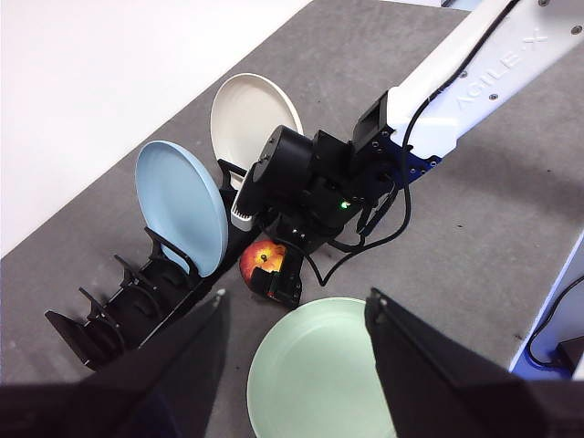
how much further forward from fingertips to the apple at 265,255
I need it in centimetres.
roughly 37.8 centimetres
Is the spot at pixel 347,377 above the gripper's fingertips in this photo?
no
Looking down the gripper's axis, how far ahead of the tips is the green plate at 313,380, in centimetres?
roughly 27.6 centimetres
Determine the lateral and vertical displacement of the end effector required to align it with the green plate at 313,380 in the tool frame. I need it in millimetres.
17 millimetres right / 277 millimetres down
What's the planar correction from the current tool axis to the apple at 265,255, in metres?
0.044 metres left / 0.162 metres down
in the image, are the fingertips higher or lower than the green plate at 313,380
higher
